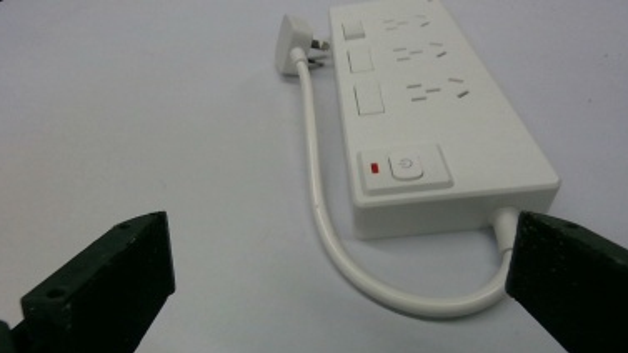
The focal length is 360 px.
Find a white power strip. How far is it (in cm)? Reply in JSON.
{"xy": [447, 162], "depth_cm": 16.5}
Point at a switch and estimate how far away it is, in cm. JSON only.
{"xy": [353, 32], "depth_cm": 25.6}
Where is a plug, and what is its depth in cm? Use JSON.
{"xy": [295, 37], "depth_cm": 25.3}
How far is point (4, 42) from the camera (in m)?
0.424
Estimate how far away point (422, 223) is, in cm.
16.5
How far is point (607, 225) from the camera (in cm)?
16.0
